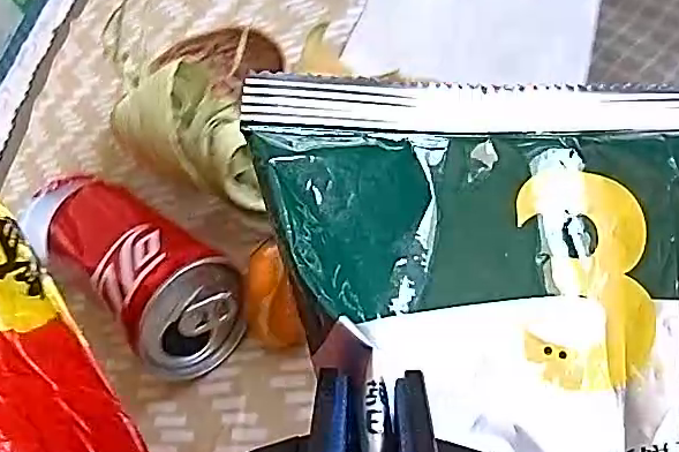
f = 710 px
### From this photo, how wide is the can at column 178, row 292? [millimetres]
44 millimetres

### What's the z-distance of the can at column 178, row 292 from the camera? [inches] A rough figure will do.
11 inches

